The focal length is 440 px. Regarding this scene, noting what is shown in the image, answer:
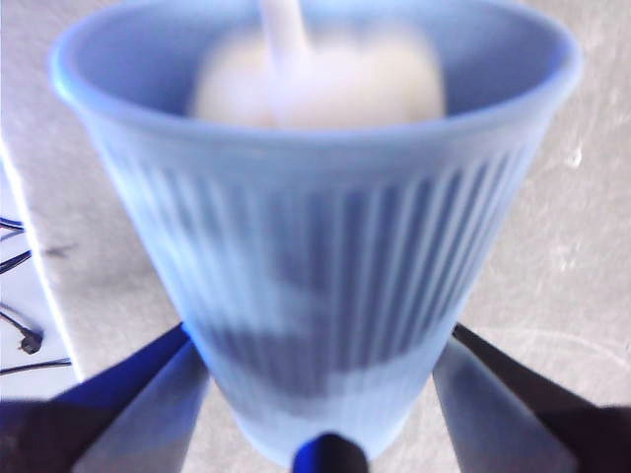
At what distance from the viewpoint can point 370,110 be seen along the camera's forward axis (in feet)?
0.387

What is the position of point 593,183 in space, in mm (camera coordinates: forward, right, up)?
(307, 185, 35)

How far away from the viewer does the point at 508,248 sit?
0.296m

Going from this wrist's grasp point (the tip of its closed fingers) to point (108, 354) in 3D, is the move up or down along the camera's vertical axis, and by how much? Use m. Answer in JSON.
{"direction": "down", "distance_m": 0.025}

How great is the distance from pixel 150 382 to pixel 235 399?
15mm

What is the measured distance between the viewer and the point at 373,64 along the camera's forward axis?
4.48 inches

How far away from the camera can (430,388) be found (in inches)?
9.56

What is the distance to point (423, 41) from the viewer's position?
4.18 inches

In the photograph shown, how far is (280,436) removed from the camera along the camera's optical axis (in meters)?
0.082

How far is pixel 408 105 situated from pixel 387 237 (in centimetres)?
6.1

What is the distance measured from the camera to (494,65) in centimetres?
10.0

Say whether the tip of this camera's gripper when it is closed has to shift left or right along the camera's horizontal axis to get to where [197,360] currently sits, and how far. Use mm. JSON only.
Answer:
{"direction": "left", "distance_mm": 30}

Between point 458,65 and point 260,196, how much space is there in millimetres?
70

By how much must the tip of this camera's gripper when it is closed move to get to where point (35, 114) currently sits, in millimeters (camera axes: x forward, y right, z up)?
(5, -90, 63)

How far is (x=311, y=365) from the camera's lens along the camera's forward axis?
0.272 feet

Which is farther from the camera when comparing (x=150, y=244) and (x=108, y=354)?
(x=108, y=354)

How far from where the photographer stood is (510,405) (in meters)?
0.075

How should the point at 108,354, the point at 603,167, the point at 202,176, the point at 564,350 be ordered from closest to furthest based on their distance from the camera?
the point at 202,176
the point at 108,354
the point at 603,167
the point at 564,350

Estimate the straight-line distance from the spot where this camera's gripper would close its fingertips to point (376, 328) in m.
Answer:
0.058

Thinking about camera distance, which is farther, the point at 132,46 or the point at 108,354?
the point at 108,354

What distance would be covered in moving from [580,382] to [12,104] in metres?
0.533

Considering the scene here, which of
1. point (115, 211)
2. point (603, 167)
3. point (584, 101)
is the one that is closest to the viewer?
point (115, 211)

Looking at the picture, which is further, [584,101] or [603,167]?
[603,167]

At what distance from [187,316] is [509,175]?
63 mm

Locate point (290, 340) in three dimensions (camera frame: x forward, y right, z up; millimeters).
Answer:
(78, -6, -19)

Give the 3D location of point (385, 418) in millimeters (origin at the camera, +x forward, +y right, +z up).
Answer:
(72, 10, -30)
